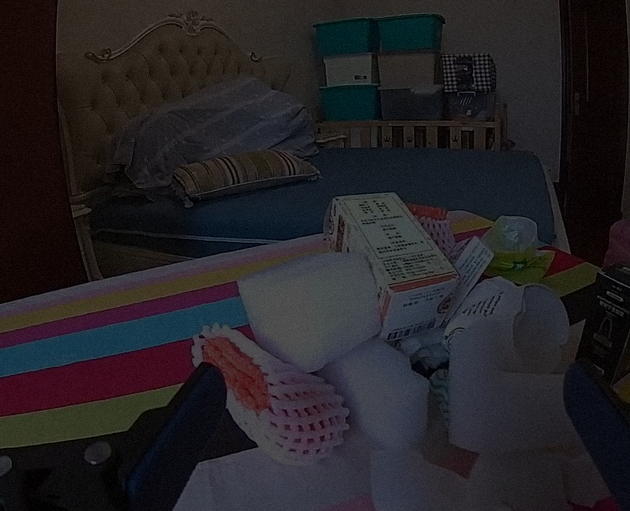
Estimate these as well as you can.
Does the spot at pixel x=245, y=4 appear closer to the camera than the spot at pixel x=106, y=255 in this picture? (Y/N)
N
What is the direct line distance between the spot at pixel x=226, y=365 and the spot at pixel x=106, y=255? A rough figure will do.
1.8 m
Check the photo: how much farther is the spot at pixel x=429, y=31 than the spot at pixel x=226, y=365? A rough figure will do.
2.7 m
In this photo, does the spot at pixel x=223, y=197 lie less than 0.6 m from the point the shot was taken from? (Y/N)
N
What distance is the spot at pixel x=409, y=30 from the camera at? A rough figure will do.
3.0 m
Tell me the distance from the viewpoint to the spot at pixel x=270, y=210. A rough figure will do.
1.3 m
